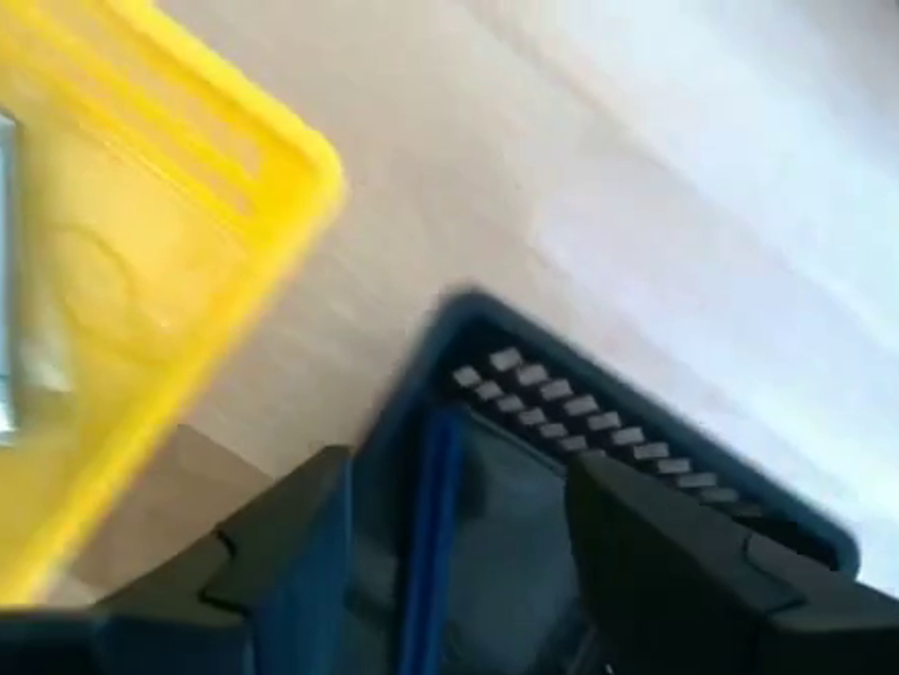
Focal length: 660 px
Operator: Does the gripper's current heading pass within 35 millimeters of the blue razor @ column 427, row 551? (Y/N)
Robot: N
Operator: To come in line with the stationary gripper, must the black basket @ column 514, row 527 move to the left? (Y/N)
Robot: Y
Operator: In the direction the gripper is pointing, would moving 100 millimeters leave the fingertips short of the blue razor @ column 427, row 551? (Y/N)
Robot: N
